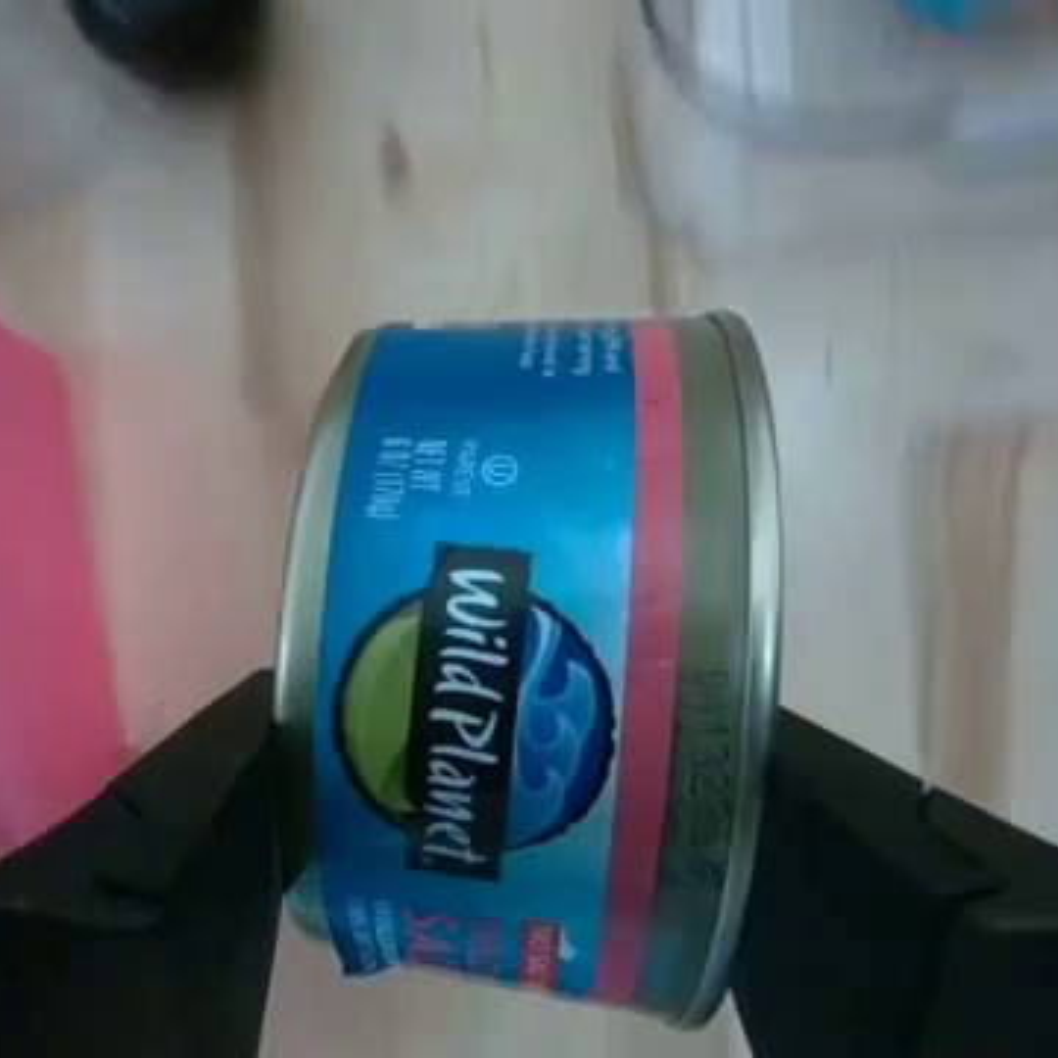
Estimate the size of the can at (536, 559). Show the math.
True span: about 6.6 cm
Endpoints: (499, 980), (558, 325)
Apparent span = sqrt((558 - 499)^2 + (980 - 325)^2) = 658 px
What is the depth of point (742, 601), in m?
0.081
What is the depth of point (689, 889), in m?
0.083
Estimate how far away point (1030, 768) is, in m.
0.240
